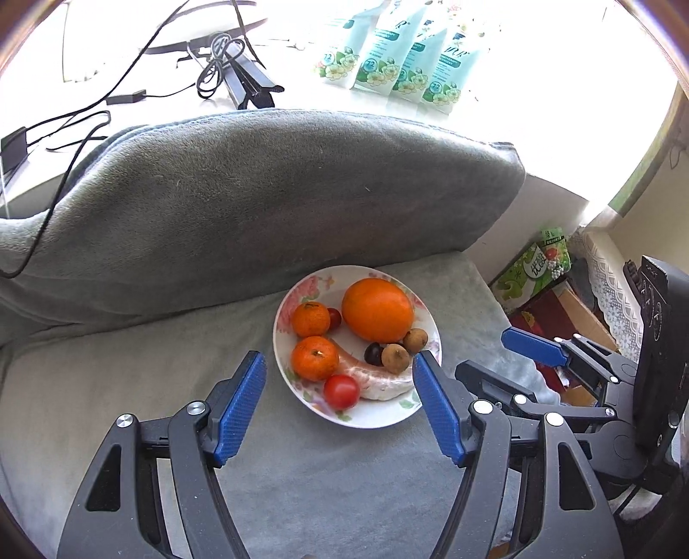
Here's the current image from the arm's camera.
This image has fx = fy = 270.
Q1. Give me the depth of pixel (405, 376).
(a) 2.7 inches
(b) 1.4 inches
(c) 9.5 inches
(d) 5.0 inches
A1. c

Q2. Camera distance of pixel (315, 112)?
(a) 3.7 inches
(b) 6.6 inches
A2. b

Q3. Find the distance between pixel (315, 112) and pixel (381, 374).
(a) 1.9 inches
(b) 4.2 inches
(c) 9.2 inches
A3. c

